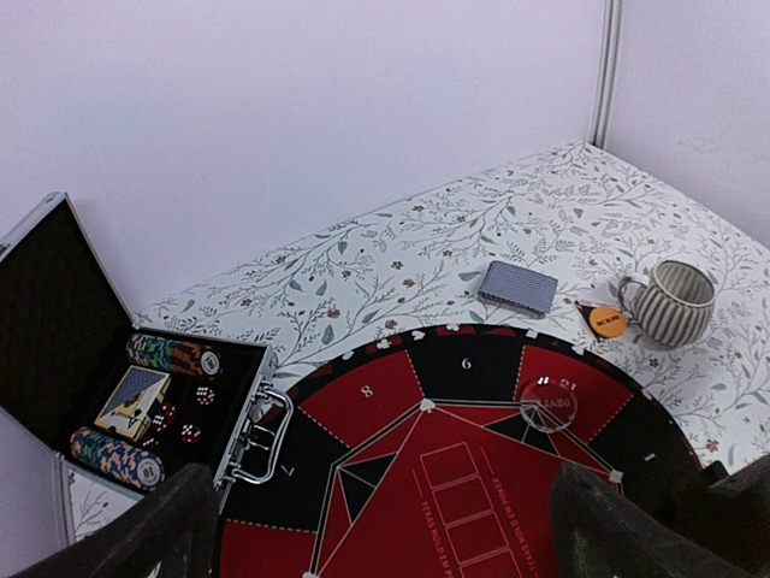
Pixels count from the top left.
how far sideways is the case at (67, 325) from the tool tip left by 347mm
How far is the cup at (671, 304) from my fingertips? 435mm
From the fingertips, how far forward (along the gripper axis) is the case at (67, 325)? 243mm
